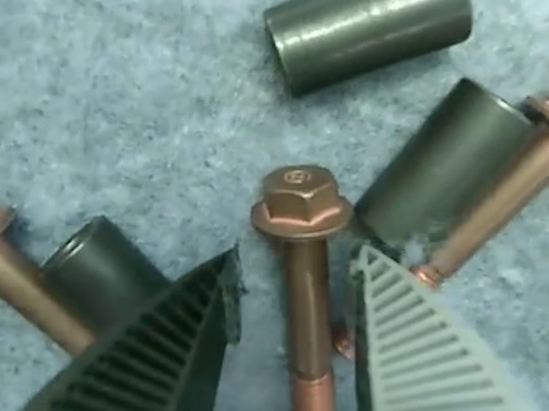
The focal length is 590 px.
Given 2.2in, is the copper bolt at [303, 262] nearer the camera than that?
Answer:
no
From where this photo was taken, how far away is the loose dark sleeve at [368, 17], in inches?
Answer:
~4.1in
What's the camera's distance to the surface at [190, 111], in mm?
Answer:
~122mm
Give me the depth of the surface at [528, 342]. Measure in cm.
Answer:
~14.7cm
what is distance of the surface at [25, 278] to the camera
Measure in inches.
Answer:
~4.8in
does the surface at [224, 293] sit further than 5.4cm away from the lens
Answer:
yes
